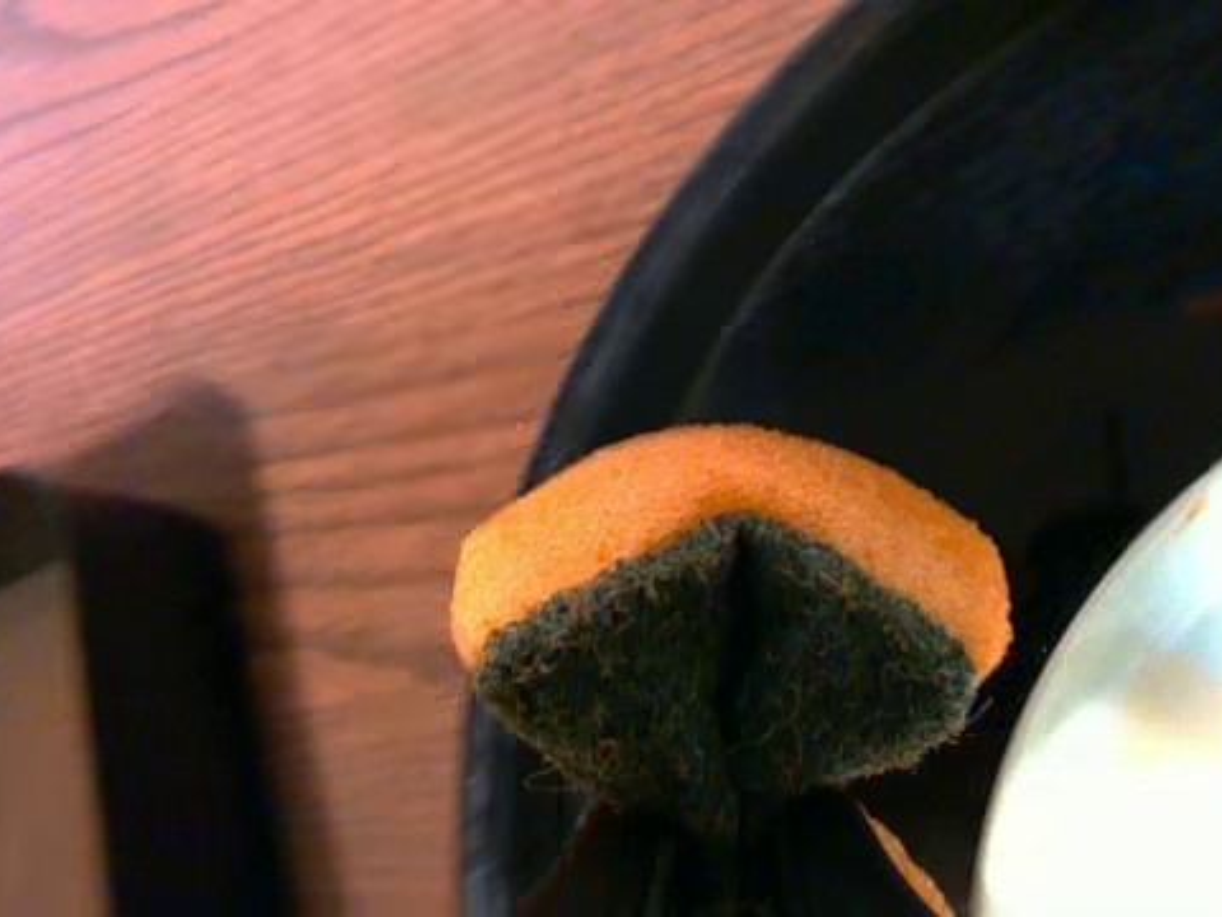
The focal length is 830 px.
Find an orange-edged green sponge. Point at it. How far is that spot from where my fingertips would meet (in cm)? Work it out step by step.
Where the fingertips would meet: at (716, 752), depth: about 9.5 cm
Orange-edged green sponge: at (729, 612), depth: about 7.2 cm
Forward = object depth - fingertip depth = 7.2 - 9.5 = -2.3 cm
Right of the fingertips: about 0.1 cm
Down from the fingertips: about -2.0 cm
Straight-line distance = sqrt(forward^2 + right^2 + down^2) = sqrt((-2.3)^2 + 0.1^2 + (-2.0)^2) = 3.0 cm
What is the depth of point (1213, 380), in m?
0.130
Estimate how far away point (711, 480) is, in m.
0.077
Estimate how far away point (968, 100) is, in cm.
14.5
